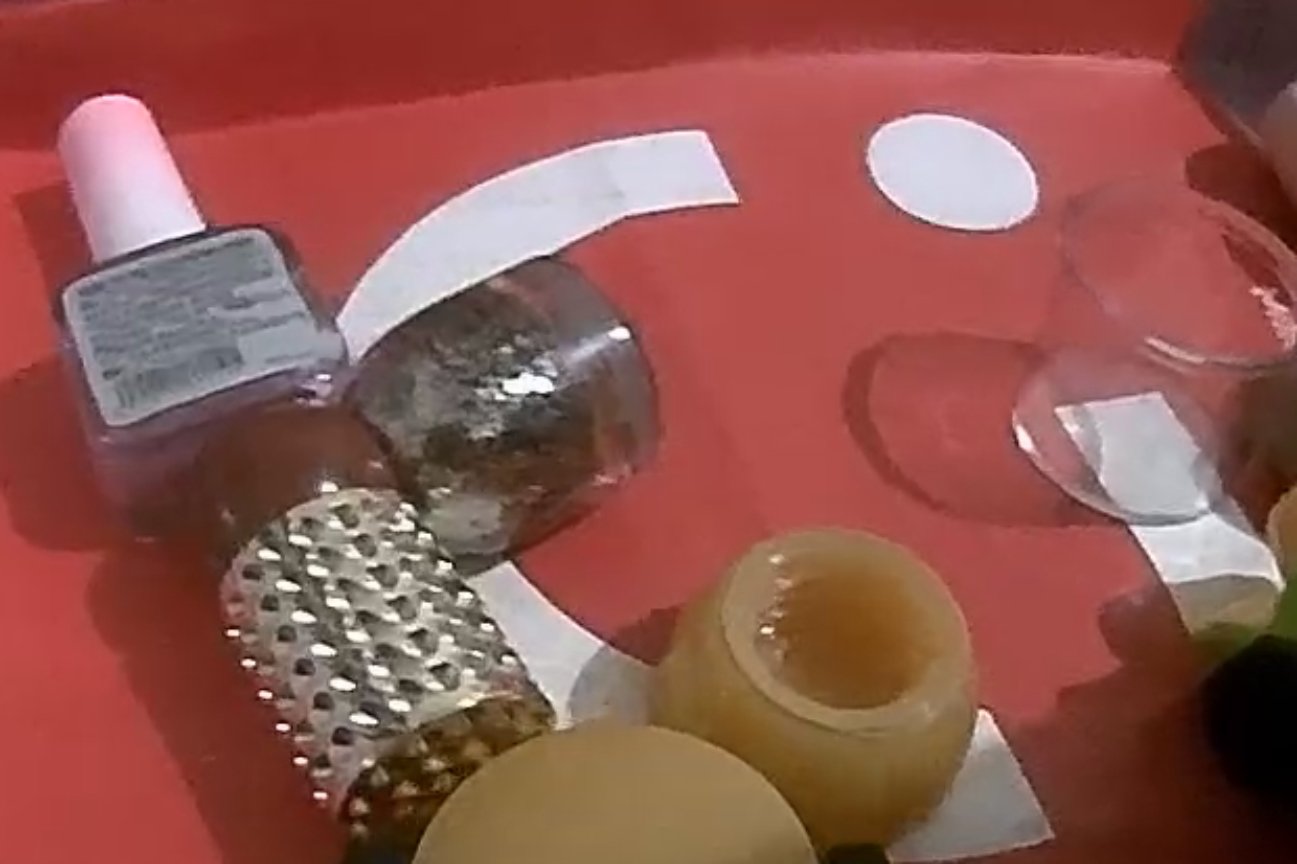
**With y measured upward from the image's bottom edge, is the y of the studded cylinder at [356, 622] less than the y of the bottle at [226, 442]?**
Yes.

**If I poke the bottle at [226, 442] on its left side, will it slide toward the centre of the photo?**
Yes.

